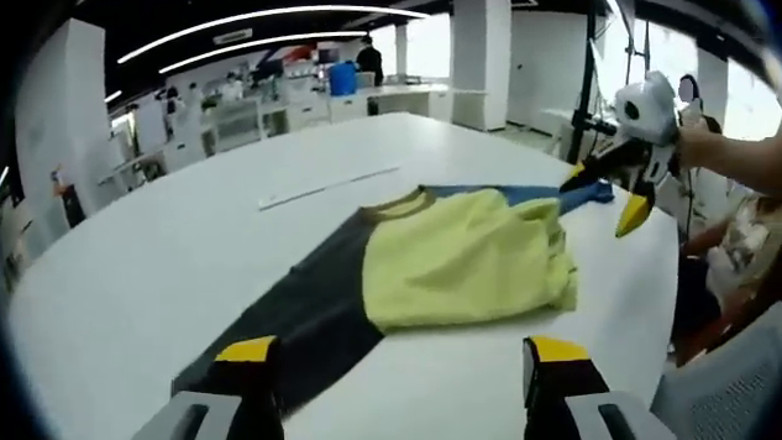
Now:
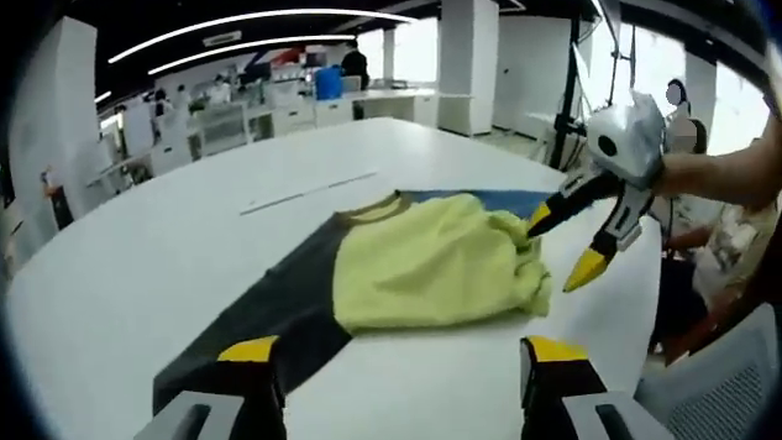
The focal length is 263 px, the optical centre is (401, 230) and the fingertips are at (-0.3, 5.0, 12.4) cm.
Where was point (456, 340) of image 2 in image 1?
[491, 337]
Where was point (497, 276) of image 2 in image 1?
[531, 269]
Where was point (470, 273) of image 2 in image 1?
[504, 267]
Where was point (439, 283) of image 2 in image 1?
[472, 278]
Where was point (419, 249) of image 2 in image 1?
[448, 243]
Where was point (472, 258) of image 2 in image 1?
[506, 252]
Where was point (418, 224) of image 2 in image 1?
[445, 218]
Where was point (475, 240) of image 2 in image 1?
[507, 233]
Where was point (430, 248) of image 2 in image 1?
[460, 243]
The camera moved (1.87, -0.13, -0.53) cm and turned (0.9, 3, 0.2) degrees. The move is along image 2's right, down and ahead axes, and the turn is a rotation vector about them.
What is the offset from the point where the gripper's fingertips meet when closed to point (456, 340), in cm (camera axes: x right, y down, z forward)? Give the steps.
In image 1: (491, 337)
Lens distortion: too large to triangulate
Depth ≈ 22.4 cm
Right of the camera ≈ 5.1 cm
Down from the camera ≈ 10.1 cm
Offset = (right, down, depth) - fingertips = (5.1, 10.1, 22.4) - (-0.3, 5.0, 12.4) = (5.4, 5.1, 10.0) cm
Between the fingers? no
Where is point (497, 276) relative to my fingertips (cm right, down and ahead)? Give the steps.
In image 1: (531, 269)
Lens distortion: too large to triangulate
Depth ≈ 26.4 cm
Right of the camera ≈ 10.2 cm
Down from the camera ≈ 4.8 cm
Offset = (right, down, depth) - fingertips = (10.2, 4.8, 26.4) - (-0.3, 5.0, 12.4) = (10.5, -0.2, 14.0) cm
Between the fingers? no
